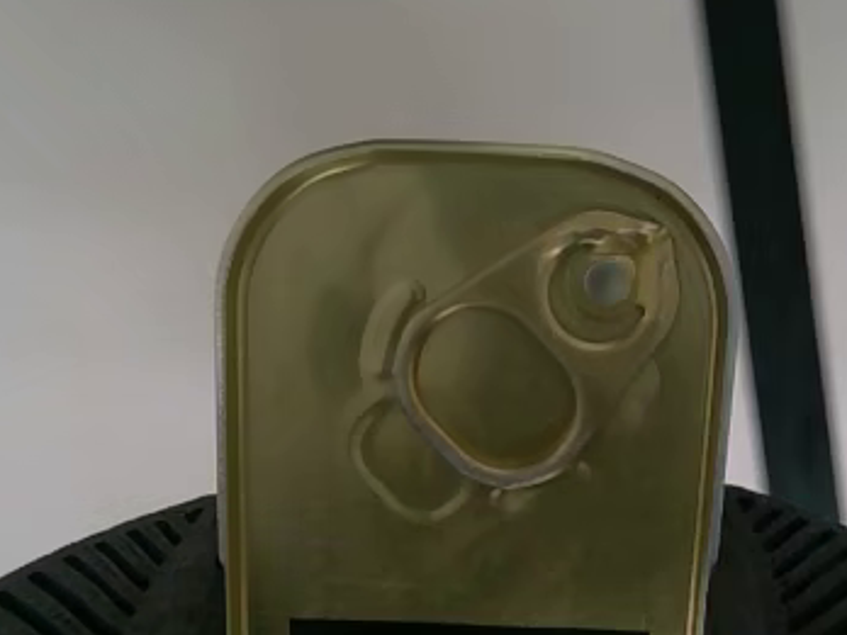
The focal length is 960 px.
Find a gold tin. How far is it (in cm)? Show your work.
Position in the image: (475, 334)
Edge pixels: (227, 565), (709, 565)
Span in pixels = 709 − 227 = 482 px
Physical span ≈ 5.2 cm
Depth = focal length × physical span ÷ span in pixels = 960 × 5.2 ÷ 482 = 10.4 cm
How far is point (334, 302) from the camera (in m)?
0.099
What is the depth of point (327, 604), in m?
0.104
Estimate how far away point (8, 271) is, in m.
0.233
